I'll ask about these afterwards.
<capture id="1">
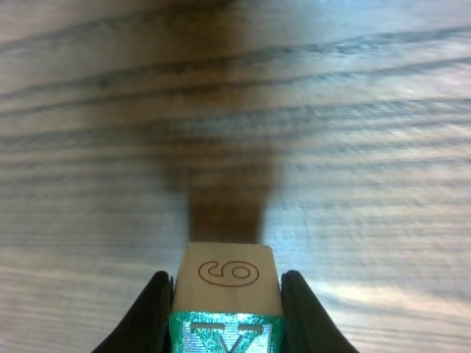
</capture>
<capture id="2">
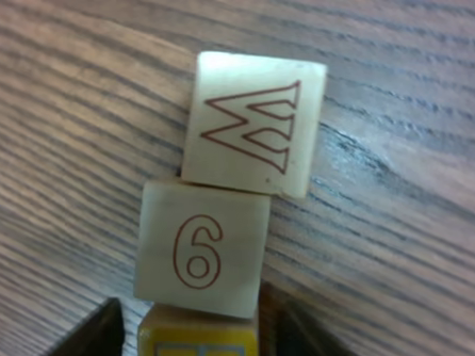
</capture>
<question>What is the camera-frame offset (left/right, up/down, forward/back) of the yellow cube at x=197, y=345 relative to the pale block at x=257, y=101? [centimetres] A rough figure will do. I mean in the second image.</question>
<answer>left by 1 cm; down by 6 cm; forward by 0 cm</answer>
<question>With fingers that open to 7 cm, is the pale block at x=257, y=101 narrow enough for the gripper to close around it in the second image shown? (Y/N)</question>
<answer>Y</answer>
